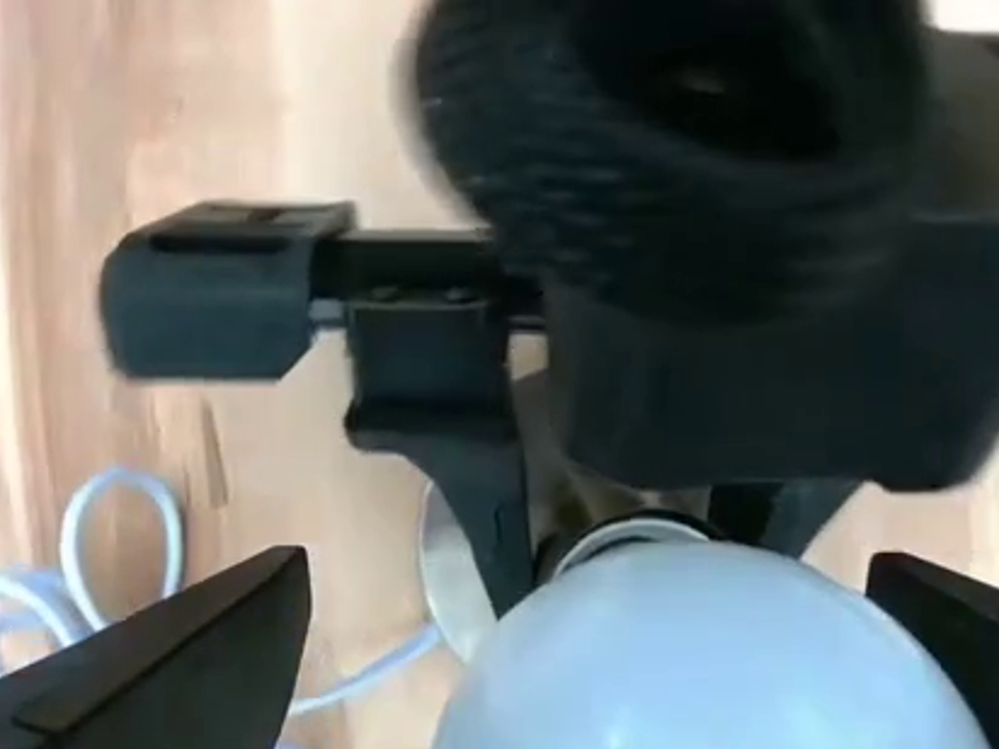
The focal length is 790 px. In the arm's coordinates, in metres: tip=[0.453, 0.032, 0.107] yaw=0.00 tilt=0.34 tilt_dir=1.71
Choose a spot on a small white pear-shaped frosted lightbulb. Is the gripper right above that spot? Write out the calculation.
Small white pear-shaped frosted lightbulb: pixel (704, 723)
Going straight down, the gripper lands at: (596, 575)
Error right in the image ≈ 0.008 m
Error up in the image ≈ -0.004 m
Image right, in the arm's axes = (cos(yaw), sin(yaw)) = (cos(0.00), sin(0.00)) = (1.000, 0.000)
Image up, in the arm's axes = (-sin(yaw), cos(yaw)) = (0.000, 1.000)
Move = error right · image right + error up · image up = 0.008 · (1.000, 0.000) + (-0.004) · (0.000, 1.000) = (0.008, -0.004) m
Target = tip + move = (0.453, 0.032) + (0.008, -0.004) = (0.461, 0.028) m
Distance to move = √(0.008² + (-0.004)²) = 0.009 m
Lined up (within 0.02 m)? 0.009 < 0.02, so yes
